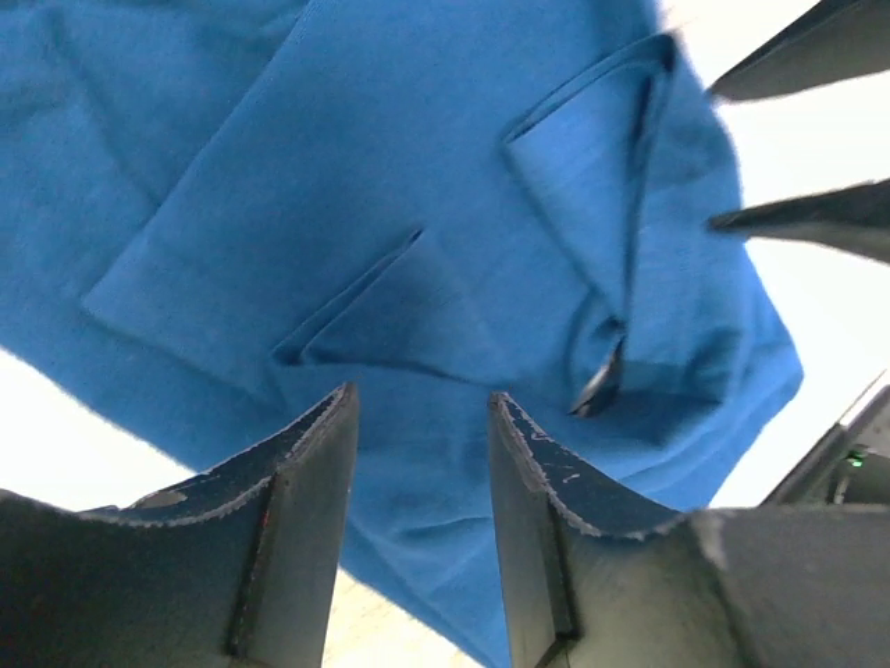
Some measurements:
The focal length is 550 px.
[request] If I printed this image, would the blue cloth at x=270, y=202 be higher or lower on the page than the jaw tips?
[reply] higher
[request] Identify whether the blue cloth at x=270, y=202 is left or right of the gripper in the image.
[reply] left
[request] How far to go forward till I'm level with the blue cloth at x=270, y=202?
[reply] 5.2 cm
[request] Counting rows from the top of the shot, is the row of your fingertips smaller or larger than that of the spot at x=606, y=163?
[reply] larger
